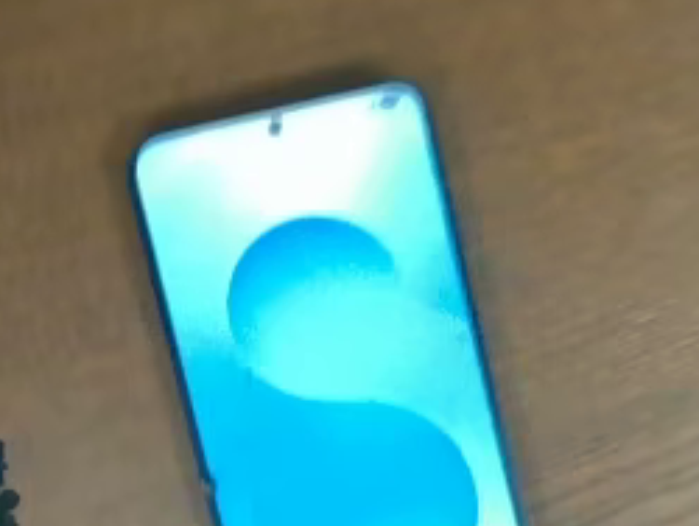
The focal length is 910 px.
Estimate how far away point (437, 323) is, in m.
0.23
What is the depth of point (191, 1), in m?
0.23
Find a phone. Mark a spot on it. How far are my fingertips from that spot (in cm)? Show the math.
Where the fingertips would meet: pixel (431, 499), depth ~ 9.5 cm
Phone: pixel (317, 311), depth ~ 22.4 cm
Forward = object depth - fingertip depth = 22.4 - 9.5 = 12.9 cm
Right of the fingertips ~ -3.0 cm
Down from the fingertips ~ -0.1 cm
Straight-line distance = sqrt(forward**2 + right**2 + down**2) = sqrt(12.9**2 + (-3.0)**2 + (-0.1)**2) = 13.2 cm
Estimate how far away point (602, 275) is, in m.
0.24
